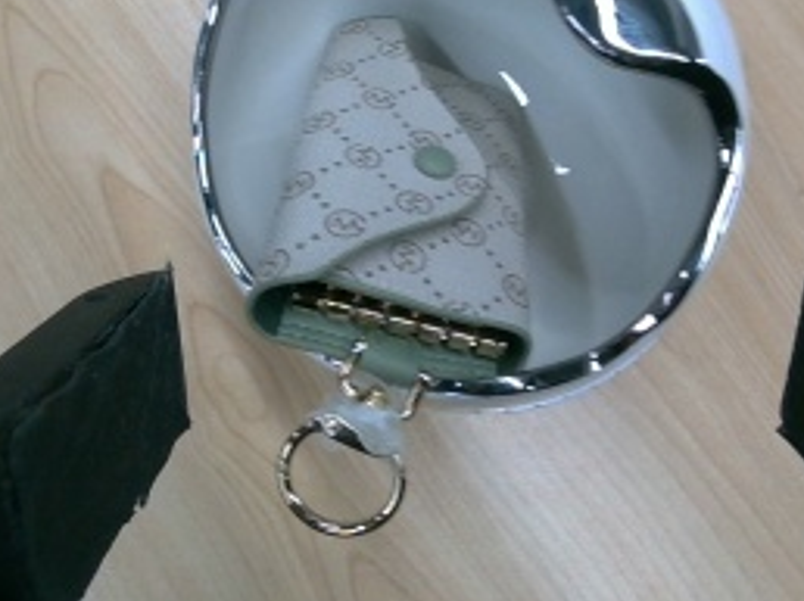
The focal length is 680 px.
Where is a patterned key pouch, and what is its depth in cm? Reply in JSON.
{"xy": [391, 269], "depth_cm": 14.7}
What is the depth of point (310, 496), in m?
0.220
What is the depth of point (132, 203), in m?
0.231
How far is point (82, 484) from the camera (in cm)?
6.8
